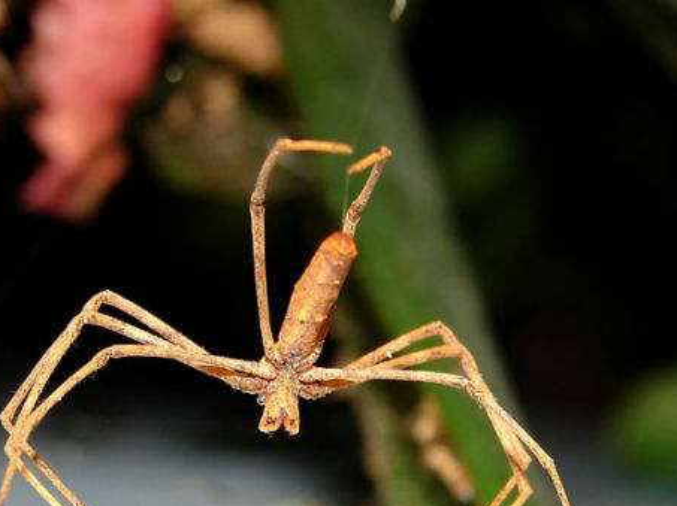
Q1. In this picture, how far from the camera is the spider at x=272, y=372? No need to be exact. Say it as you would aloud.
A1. Sixteen centimetres.

